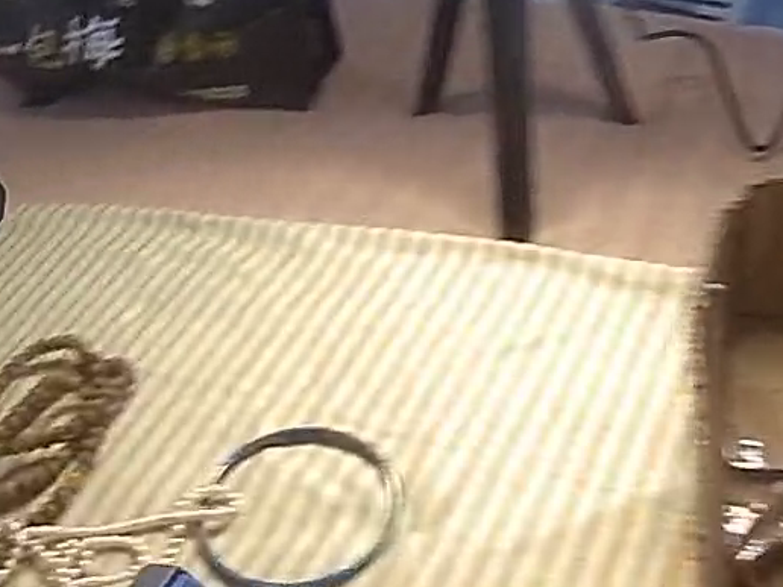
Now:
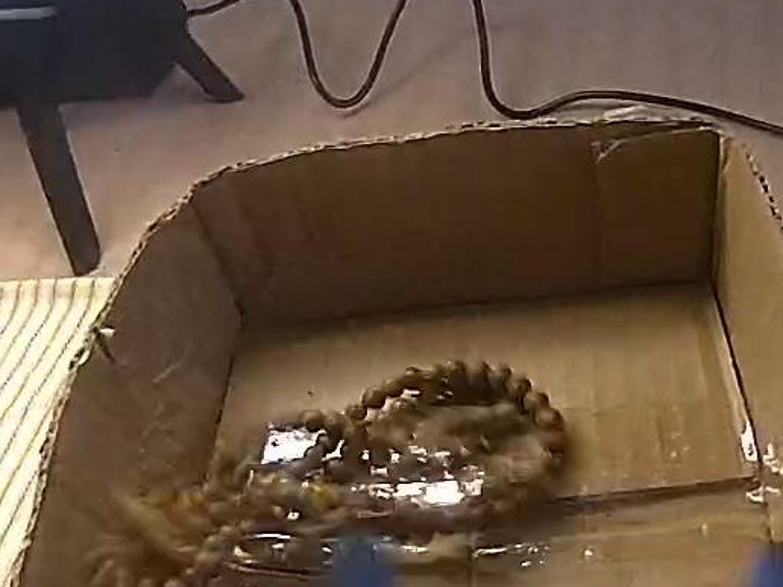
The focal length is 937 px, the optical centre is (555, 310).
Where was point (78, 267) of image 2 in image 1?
[518, 234]
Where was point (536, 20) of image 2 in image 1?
out of view
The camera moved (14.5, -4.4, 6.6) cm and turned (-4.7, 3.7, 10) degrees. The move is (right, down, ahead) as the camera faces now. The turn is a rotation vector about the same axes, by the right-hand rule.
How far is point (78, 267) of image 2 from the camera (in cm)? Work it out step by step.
Match in image 1: (518, 234)
Lens distortion: too large to triangulate
Estimated depth ≈ 35.2 cm
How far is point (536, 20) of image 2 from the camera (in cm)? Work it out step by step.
Match in image 1: out of view, so can't triangulate
Estimated depth ≈ 43.3 cm
